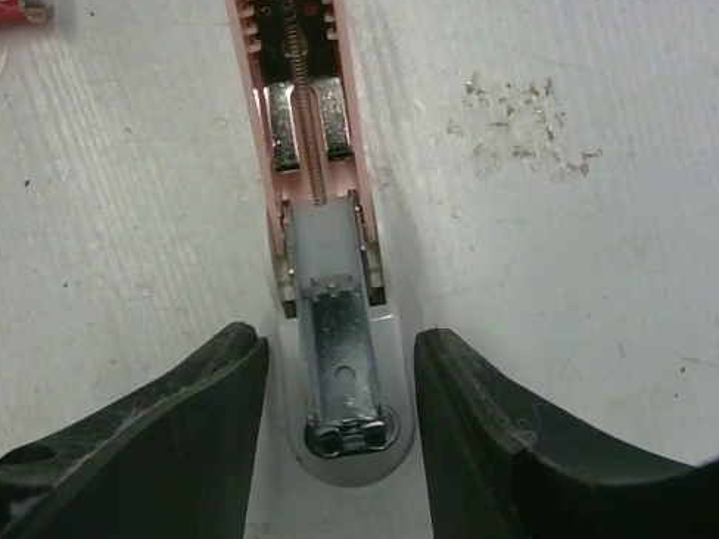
Checking: how far is the spot at column 320, row 277 from my camera right now?
=> 5.5 in.
Can you tell if the spot at column 435, row 448 is closer to the camera than the spot at column 404, row 471? Yes or no?
=> Yes.
Compute the depth of the spot at column 612, row 252 in camera coordinates.
=> 6.4 in.
From this vantage point, how far off is the spot at column 565, row 286?
=> 6.4 in.
Judge whether the spot at column 531, row 329 lies more than 4 in away from the camera. Yes or no?
=> Yes.
What's the camera depth reading for the spot at column 374, row 121?
=> 6.3 in.
I need the actual distance from the spot at column 531, row 329 to the spot at column 612, row 252, not the on-screen one.
=> 1.1 in.
